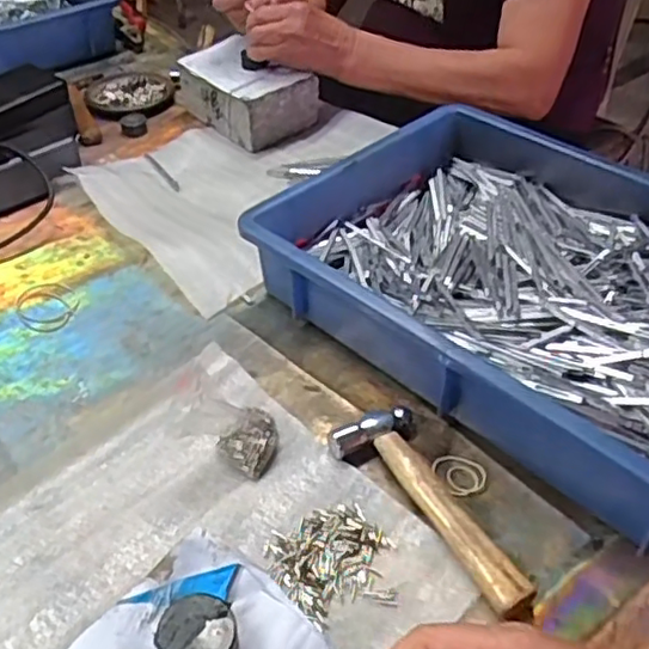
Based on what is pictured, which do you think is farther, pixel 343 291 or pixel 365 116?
pixel 365 116

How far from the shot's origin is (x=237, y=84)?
779mm

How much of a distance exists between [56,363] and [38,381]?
0.021 metres

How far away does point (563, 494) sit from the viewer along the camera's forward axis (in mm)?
469

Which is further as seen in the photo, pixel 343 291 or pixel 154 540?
pixel 343 291

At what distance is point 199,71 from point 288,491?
1.724ft

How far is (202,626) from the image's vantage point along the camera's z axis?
34.0 cm

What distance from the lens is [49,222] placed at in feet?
2.280

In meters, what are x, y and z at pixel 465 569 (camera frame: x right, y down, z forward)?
(0.082, 0.144, 0.427)

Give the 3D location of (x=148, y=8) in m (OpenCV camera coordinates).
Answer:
(-0.580, -1.039, 2.328)

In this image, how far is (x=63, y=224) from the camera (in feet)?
2.267

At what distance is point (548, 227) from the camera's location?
2.009 feet

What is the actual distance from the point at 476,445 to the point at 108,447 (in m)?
0.254

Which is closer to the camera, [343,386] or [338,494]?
[338,494]

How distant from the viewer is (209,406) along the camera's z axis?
0.462 metres

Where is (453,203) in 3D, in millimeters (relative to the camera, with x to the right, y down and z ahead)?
(116, -109, 663)

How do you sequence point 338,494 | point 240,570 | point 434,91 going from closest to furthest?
point 240,570 → point 338,494 → point 434,91

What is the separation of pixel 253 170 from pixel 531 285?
33.1 cm

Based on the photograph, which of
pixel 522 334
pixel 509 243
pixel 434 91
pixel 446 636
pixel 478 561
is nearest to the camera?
pixel 446 636

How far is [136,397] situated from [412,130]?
0.350 meters

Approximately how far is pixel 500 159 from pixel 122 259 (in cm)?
36.8

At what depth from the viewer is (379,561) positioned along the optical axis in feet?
1.438

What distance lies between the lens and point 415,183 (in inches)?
27.29
